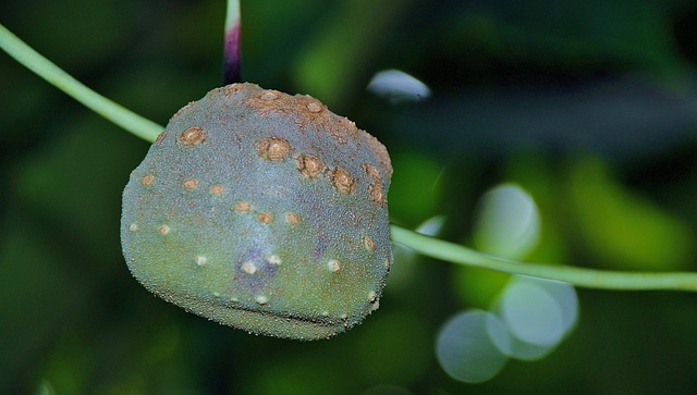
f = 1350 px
1. Is the green fruit seen at (263, 214) small enough across to fit a 70 mm opening? True or false?
True
2. Planning a pinch grasp on the purple stem seen at (232, 53): how wide is it, in millimeters?
3
